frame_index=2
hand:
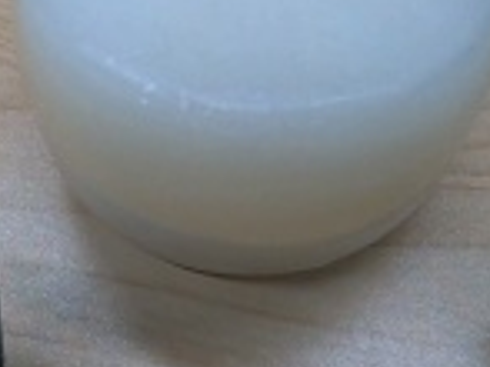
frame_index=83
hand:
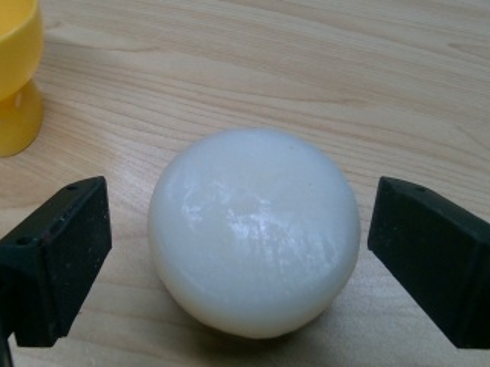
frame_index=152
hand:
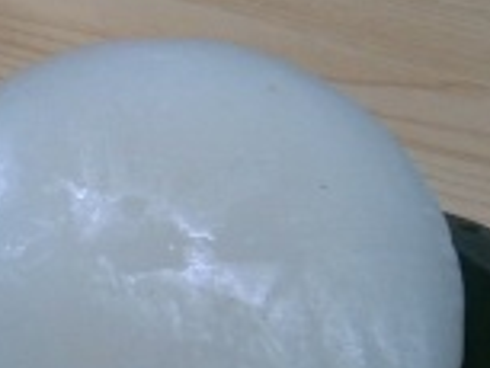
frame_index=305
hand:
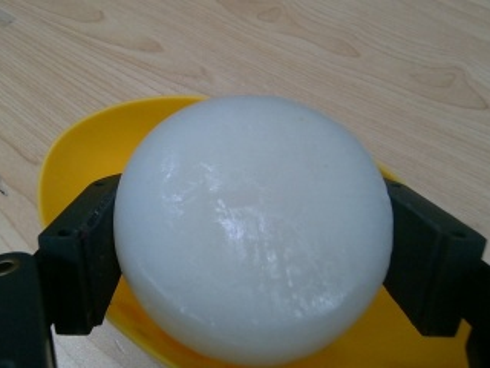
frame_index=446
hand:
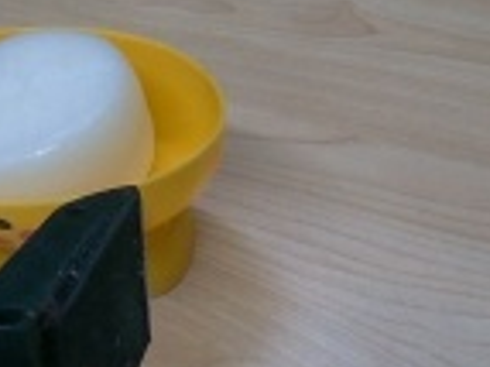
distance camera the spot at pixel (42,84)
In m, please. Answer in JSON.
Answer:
{"estimate_m": 0.221}
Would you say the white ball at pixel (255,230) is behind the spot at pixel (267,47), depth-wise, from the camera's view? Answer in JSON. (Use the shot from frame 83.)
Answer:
{"estimate": false}
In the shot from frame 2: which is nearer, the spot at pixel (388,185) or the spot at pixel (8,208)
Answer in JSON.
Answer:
{"estimate": "spot at pixel (388,185)"}
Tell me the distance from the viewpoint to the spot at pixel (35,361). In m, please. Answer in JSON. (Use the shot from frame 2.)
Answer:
{"estimate_m": 0.101}
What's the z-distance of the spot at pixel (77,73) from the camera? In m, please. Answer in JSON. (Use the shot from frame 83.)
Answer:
{"estimate_m": 0.168}
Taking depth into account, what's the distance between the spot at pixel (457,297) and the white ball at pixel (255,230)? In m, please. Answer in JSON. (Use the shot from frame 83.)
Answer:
{"estimate_m": 0.047}
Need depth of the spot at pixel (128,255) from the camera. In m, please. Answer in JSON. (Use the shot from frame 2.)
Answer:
{"estimate_m": 0.111}
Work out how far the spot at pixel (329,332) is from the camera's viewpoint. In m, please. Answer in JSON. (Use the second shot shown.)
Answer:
{"estimate_m": 0.118}
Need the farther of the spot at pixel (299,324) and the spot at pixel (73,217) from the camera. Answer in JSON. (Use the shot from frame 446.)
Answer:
{"estimate": "spot at pixel (299,324)"}
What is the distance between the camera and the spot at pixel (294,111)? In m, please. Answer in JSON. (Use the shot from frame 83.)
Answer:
{"estimate_m": 0.167}
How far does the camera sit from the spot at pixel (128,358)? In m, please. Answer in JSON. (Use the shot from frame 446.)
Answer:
{"estimate_m": 0.095}
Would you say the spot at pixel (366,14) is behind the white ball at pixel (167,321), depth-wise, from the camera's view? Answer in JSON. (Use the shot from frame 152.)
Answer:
{"estimate": true}
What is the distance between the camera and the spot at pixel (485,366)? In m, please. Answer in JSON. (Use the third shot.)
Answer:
{"estimate_m": 0.087}
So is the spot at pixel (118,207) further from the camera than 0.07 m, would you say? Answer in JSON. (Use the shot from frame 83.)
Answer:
{"estimate": true}
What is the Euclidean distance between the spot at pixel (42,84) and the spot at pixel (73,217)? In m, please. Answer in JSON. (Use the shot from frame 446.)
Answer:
{"estimate_m": 0.135}
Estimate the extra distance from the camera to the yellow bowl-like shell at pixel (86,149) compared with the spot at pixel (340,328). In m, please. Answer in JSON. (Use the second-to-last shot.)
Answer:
{"estimate_m": 0.039}
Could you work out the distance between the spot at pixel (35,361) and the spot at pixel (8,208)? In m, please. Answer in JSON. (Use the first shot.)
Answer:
{"estimate_m": 0.027}
